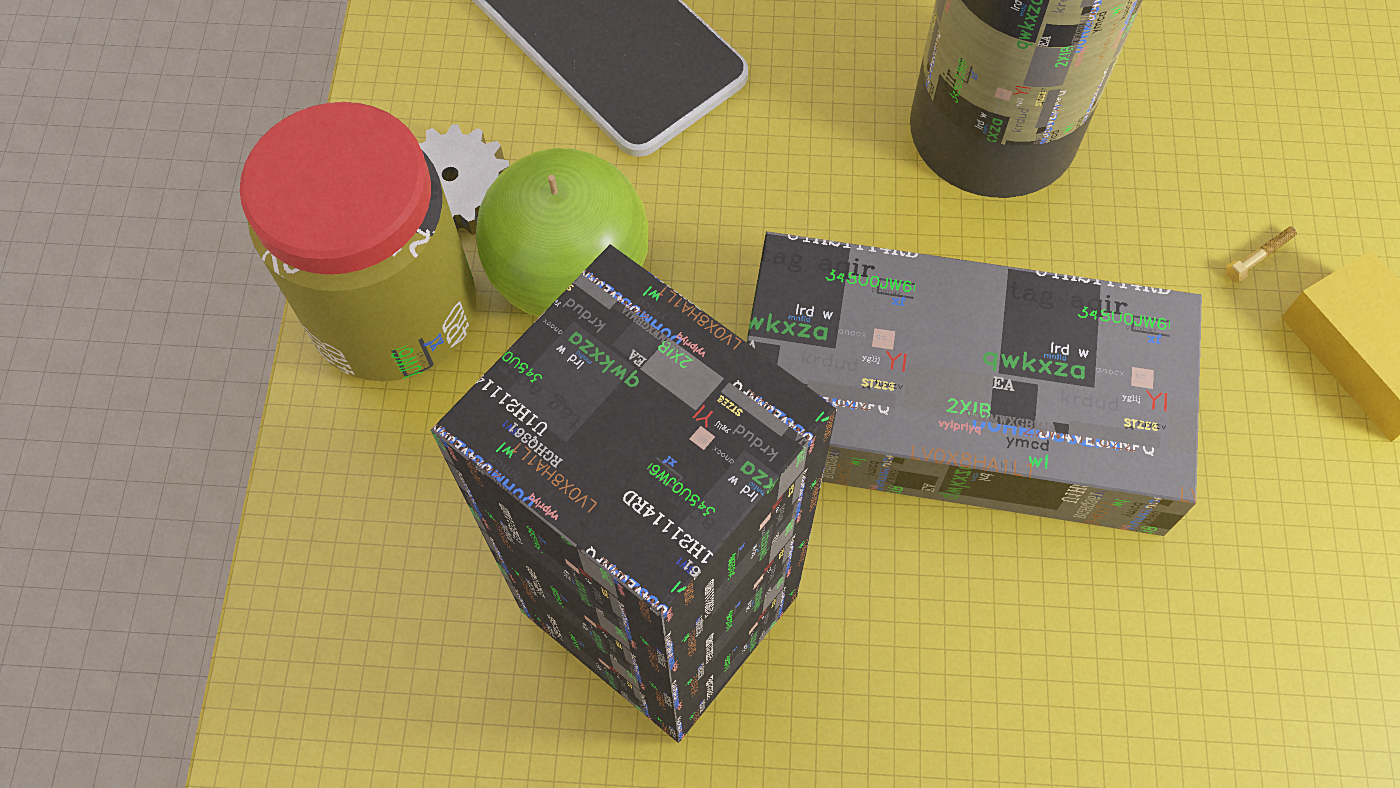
In terms of distance from the camera, by what margin does point (194, 267) exceed the bolt near (1258, 255)? Give it in metres. Tell me briefly. About 0.774 metres further away.
What distance separates the box near (642, 485) from the camera? Give it in metres. Tell me briefly. 0.344 metres from the camera.
quick q: the jar near (359, 239) under 0.3 metres from the cam? (Y/N) N
How far off is point (174, 516) from whoever took this picture? Give it in metres. Tell me briefly. I'd say 1.242 metres.
I need to know: is point (1143, 479) over 1 metre from the camera? (Y/N) N
Could you estimate how far point (515, 491) is from the camera? Give it in metres. Tell me briefly. The camera is 0.344 metres from point (515, 491).
depth of point (835, 650)
Give it in metres. Tell me briefly. Its depth is about 0.513 metres.
What is the distance between the camera and point (781, 555)? Give it in metres. Tell me briefly. I'd estimate 0.428 metres.
